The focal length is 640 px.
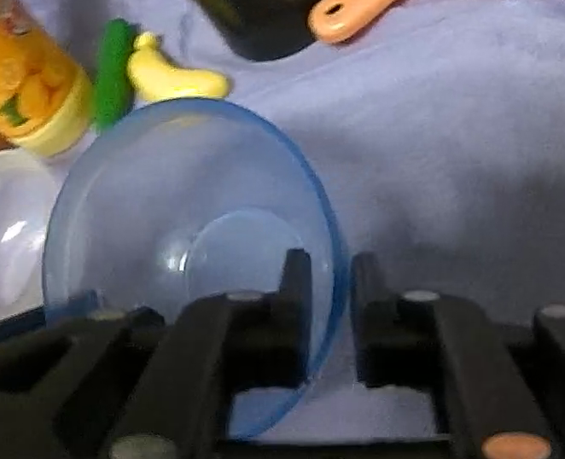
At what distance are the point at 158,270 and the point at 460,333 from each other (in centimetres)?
12.1

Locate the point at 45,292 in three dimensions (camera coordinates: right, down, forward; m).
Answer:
(-0.069, 0.020, 0.176)

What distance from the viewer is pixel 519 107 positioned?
0.225 meters

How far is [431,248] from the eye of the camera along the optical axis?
0.721 feet

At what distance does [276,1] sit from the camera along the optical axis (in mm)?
264

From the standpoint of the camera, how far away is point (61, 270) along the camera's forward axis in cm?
17.9

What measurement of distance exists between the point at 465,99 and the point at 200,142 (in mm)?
114

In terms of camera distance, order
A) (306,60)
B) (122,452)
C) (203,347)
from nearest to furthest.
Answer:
1. (122,452)
2. (203,347)
3. (306,60)

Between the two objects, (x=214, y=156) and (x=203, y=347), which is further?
(x=214, y=156)

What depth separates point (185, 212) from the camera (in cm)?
18.9

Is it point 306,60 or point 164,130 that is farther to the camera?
point 306,60

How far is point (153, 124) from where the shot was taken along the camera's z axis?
174 mm

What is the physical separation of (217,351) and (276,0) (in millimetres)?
214

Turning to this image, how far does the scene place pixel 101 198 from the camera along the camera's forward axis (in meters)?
0.183

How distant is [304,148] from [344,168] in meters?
0.021

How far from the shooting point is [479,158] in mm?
225

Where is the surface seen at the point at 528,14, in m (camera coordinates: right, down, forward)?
(0.101, -0.086, 0.235)

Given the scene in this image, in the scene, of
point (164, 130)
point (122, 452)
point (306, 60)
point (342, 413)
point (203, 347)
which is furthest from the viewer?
point (306, 60)

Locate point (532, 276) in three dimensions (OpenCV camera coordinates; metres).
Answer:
(0.082, 0.018, 0.200)

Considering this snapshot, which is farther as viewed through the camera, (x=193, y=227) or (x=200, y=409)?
(x=193, y=227)

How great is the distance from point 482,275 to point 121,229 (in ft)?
0.389

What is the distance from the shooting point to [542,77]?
22.5cm

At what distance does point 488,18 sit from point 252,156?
134mm
